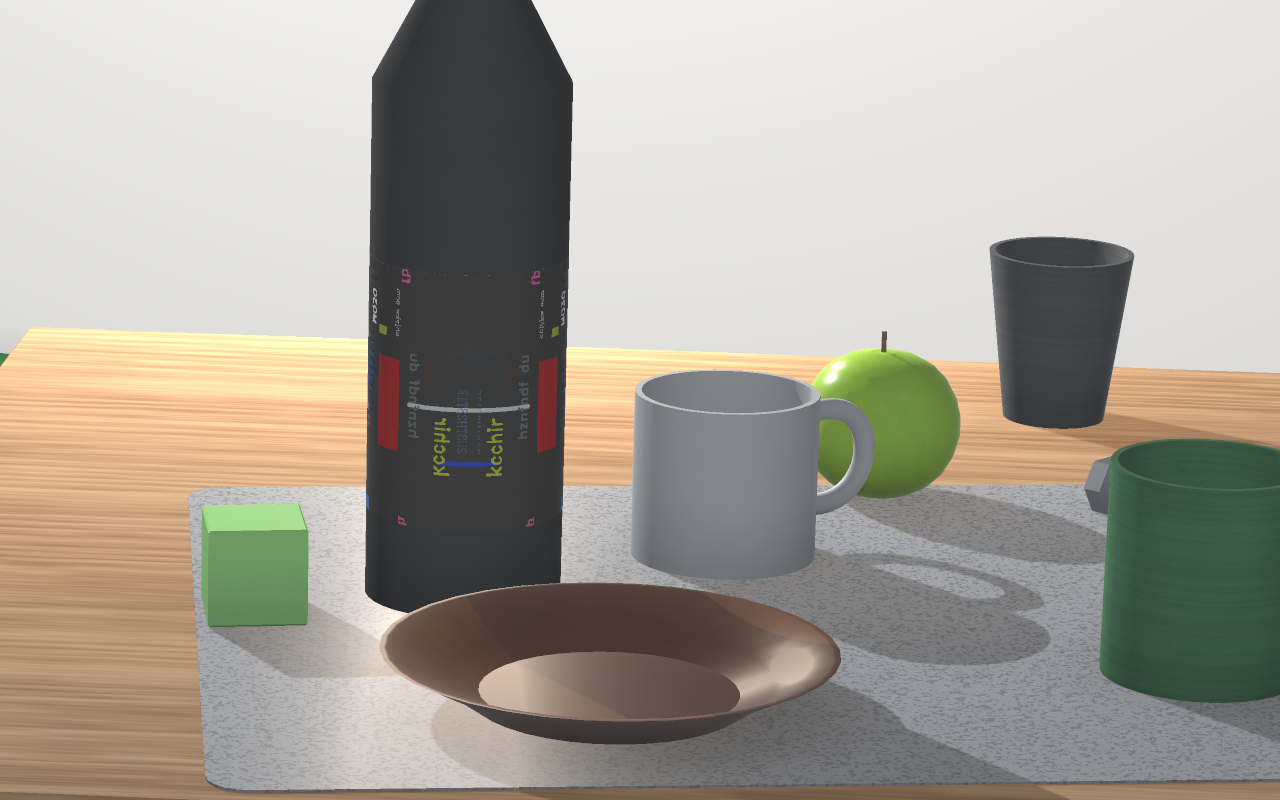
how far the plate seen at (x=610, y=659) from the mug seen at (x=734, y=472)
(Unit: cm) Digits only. 16
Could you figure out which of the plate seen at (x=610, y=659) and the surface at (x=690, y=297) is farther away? surface at (x=690, y=297)
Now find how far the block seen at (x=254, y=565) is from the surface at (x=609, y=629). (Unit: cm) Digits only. 16
